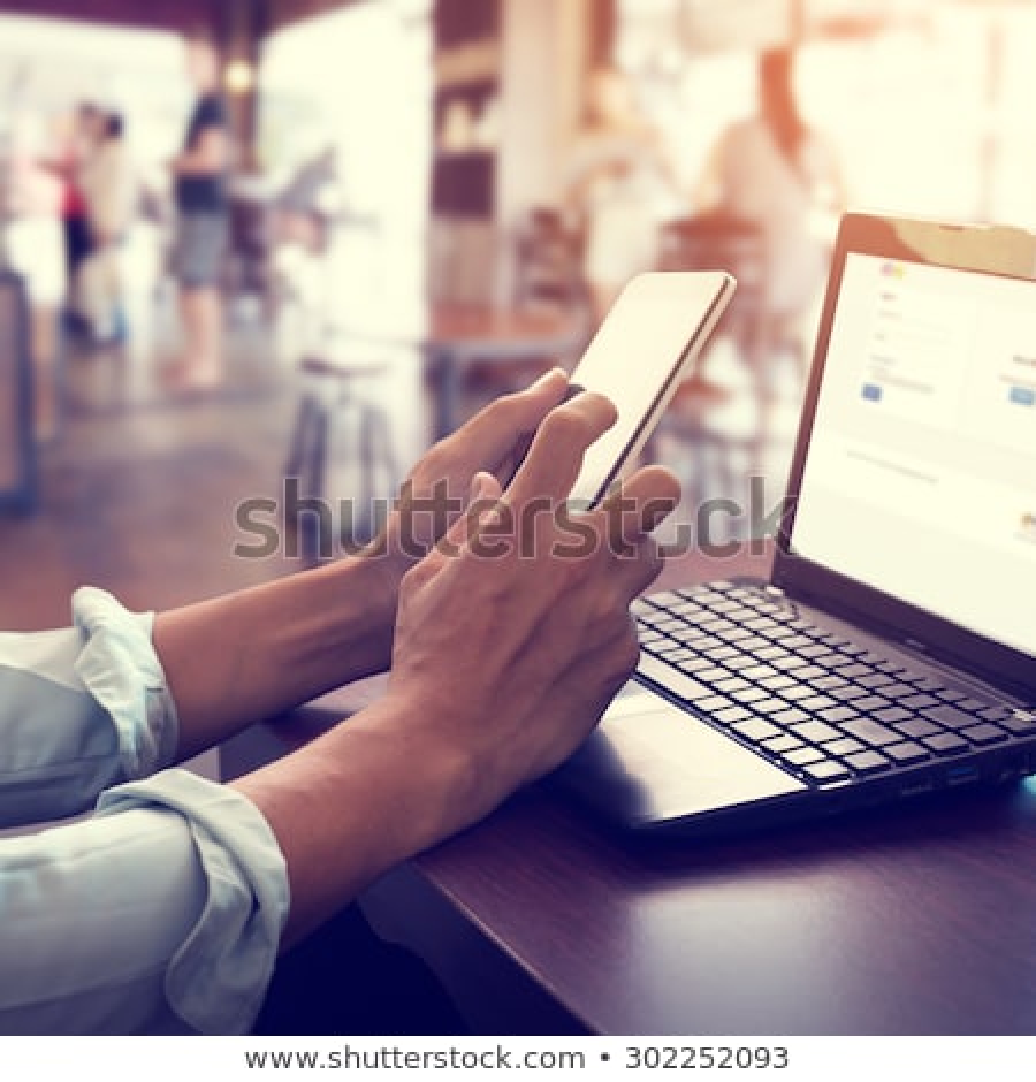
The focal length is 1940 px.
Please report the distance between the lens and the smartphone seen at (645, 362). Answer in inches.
37.5 in
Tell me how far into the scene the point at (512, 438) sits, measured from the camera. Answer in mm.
953 mm
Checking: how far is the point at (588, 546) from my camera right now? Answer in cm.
81.7 cm
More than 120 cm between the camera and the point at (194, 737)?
no
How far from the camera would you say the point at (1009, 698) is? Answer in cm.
89.0 cm
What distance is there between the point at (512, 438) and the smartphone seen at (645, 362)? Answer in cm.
7.6 cm
